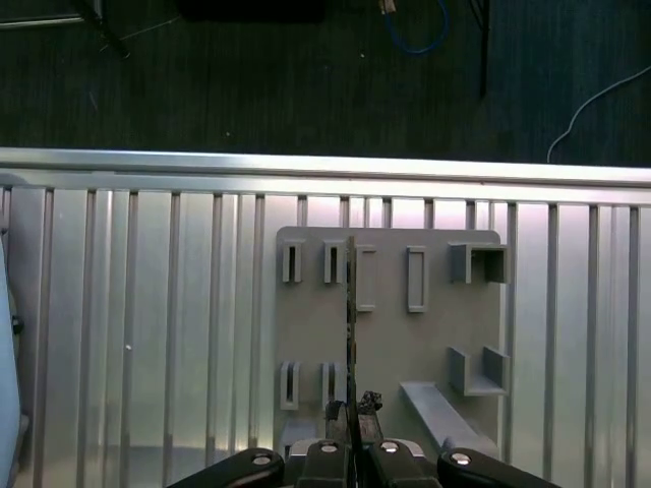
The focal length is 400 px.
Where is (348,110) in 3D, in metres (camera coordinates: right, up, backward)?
(0.073, 0.418, -1.209)

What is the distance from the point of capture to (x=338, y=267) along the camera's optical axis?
35.0 centimetres

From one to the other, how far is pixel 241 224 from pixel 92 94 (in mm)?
1123

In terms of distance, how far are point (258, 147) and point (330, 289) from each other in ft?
3.006

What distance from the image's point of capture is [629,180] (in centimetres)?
38.1

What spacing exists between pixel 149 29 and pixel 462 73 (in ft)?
3.155

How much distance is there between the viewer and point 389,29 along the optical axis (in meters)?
1.224

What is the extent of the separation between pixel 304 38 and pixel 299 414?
3.813 ft

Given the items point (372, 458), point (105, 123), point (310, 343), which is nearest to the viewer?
point (372, 458)

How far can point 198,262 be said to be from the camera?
0.375 m

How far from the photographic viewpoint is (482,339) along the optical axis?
0.371m

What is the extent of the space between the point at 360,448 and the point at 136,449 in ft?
1.102

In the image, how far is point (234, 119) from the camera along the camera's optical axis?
1201mm

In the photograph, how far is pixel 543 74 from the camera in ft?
4.038

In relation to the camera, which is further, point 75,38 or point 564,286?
point 75,38

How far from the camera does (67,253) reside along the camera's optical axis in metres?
0.373

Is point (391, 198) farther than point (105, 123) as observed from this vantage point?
No

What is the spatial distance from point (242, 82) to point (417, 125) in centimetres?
54.2

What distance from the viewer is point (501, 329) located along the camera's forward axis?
14.87 inches

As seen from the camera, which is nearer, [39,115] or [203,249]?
[203,249]

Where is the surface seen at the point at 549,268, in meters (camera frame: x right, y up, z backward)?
(0.214, -0.019, -0.380)

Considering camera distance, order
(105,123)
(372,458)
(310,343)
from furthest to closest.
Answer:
(105,123), (310,343), (372,458)

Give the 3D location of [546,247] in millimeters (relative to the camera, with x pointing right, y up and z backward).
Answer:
(212, 2, -380)
